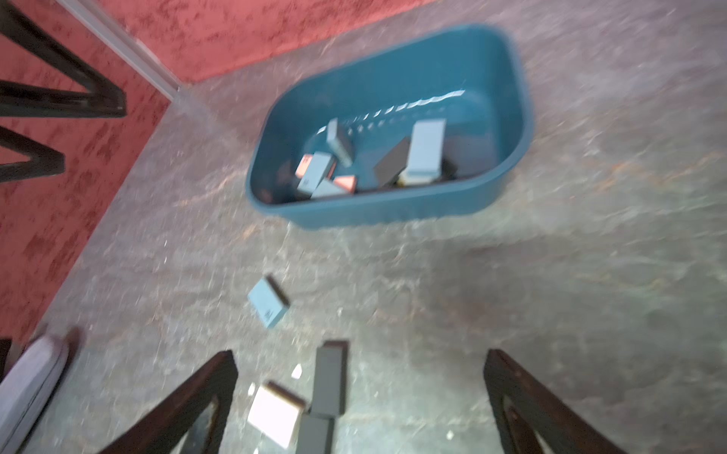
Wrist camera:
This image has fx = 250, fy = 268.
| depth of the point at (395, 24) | 38.6cm. |
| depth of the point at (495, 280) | 19.3cm. |
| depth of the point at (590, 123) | 21.5cm. |
